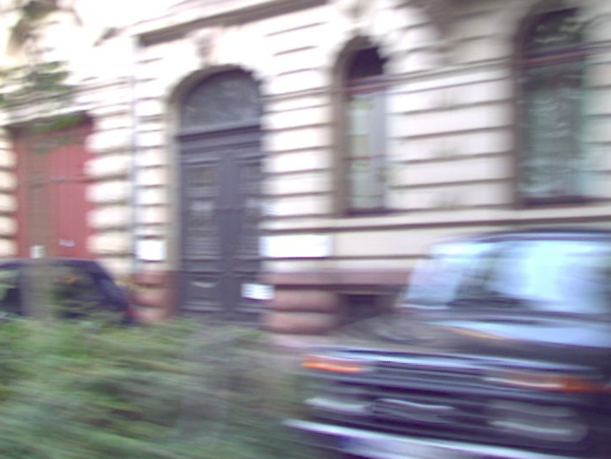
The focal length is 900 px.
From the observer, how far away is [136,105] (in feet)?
45.9

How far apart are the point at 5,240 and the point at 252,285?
5.97 metres

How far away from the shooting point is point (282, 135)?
40.2ft

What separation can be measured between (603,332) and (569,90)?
19.8ft

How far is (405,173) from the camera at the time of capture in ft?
36.1

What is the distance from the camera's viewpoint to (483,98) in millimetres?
10389

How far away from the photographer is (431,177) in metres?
10.8

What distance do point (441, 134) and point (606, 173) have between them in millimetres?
2007

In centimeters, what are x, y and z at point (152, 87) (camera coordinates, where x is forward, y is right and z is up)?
(1388, -234, 211)

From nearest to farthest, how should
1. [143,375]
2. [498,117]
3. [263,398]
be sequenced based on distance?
[143,375] → [263,398] → [498,117]

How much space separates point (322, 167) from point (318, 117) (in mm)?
649

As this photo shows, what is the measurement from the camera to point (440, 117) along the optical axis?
35.2ft

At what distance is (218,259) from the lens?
1339 centimetres

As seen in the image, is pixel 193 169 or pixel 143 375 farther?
pixel 193 169

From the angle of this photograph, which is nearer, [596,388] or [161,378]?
[596,388]

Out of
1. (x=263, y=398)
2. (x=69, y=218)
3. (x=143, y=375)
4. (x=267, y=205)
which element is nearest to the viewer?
(x=143, y=375)

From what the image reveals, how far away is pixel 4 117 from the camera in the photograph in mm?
16171

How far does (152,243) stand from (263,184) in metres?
2.08

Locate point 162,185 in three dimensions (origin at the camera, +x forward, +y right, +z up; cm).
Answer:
(1382, -217, 65)

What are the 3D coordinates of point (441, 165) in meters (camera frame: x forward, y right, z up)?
(10.71, 1.62, 0.72)

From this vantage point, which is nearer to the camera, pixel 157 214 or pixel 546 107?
pixel 546 107

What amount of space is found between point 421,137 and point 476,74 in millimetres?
990

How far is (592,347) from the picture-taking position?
4.35m
